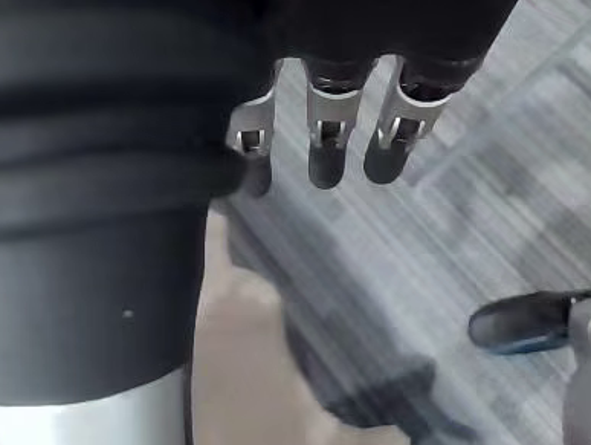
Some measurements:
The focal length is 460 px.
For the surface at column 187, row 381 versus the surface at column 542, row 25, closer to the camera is the surface at column 187, row 381.
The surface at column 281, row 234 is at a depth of 709 mm.
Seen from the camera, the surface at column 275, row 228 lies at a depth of 716 mm.
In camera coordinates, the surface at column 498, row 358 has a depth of 569 mm.
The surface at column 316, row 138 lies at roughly 182 mm from the camera.
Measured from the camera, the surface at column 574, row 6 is 640 mm away.
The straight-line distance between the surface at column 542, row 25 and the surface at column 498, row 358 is 424 mm.
